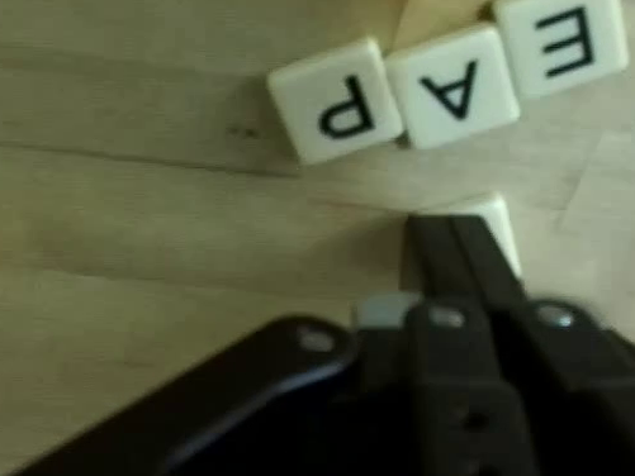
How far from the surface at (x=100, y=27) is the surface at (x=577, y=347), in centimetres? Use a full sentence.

From the surface at (x=577, y=347) to the surface at (x=100, y=27) it is 8.5 centimetres.

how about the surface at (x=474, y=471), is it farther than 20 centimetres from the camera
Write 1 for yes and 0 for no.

0

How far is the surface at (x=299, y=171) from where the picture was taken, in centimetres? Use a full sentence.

The surface at (x=299, y=171) appears at a camera distance of 16.4 centimetres.

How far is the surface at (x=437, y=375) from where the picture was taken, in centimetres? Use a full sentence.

The range from the camera to the surface at (x=437, y=375) is 10.9 centimetres.

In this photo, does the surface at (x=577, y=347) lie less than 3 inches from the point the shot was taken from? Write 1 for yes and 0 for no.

0

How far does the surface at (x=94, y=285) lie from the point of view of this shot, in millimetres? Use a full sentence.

In camera coordinates, the surface at (x=94, y=285) has a depth of 176 millimetres.

